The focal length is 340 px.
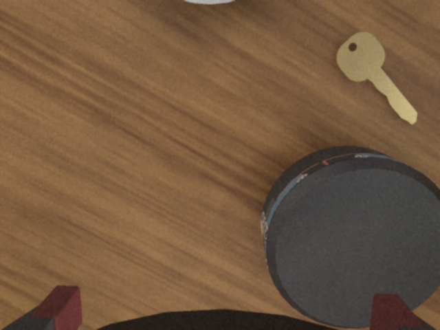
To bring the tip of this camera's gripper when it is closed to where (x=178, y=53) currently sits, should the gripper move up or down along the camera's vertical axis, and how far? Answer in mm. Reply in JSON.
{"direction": "up", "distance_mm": 97}

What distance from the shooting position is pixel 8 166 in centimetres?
18.2

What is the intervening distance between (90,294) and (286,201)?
0.132 metres

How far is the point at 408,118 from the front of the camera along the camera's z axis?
0.167 m

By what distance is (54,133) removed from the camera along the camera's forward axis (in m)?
0.177

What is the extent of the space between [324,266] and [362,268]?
0.66 inches

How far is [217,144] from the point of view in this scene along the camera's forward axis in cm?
17.5

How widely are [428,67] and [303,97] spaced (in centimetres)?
6.0

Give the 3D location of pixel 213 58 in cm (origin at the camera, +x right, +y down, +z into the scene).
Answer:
(-0.3, -5.2, 16.5)

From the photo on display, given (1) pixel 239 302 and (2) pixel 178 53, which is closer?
(2) pixel 178 53

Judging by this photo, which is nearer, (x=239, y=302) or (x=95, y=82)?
(x=95, y=82)

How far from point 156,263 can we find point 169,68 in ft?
0.354

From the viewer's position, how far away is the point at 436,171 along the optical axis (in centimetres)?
17.5

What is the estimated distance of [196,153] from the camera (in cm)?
17.7

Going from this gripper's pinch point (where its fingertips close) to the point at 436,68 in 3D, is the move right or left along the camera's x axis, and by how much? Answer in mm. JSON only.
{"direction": "right", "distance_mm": 103}

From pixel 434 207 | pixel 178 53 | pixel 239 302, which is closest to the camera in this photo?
pixel 434 207

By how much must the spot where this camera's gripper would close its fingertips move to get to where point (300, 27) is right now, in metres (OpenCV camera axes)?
(0.037, -0.108, 0.060)

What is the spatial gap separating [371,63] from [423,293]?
109 mm

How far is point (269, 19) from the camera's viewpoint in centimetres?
16.0

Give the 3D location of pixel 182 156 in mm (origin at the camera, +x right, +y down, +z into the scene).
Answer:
(-20, -5, 177)

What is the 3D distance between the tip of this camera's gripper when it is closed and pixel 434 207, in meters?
0.102

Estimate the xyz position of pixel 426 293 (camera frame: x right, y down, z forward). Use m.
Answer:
(0.094, 0.058, 0.153)

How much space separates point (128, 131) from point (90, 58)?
0.040 metres

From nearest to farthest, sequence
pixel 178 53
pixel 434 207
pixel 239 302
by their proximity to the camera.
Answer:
pixel 434 207, pixel 178 53, pixel 239 302

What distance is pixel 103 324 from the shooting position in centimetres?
20.4

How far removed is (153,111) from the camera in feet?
0.566
